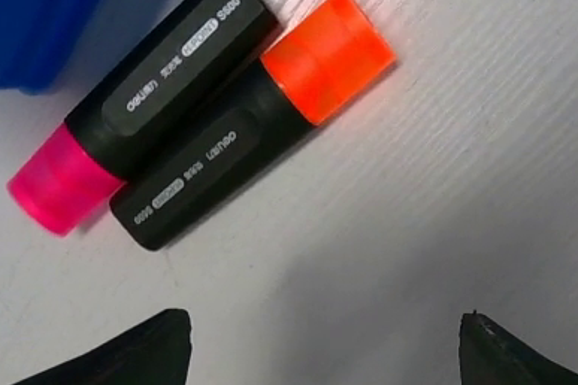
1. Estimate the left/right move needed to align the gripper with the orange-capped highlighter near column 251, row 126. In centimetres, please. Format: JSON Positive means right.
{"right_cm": -2.3}
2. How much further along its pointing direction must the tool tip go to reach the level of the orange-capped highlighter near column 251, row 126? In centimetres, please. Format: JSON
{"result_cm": 6.4}
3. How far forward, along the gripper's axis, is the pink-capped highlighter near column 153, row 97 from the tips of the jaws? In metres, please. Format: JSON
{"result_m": 0.071}
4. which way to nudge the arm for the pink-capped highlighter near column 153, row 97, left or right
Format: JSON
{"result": "left"}
